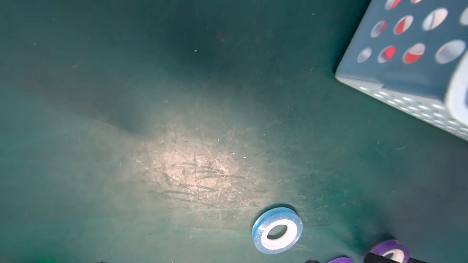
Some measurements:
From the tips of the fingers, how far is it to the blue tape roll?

0.128m

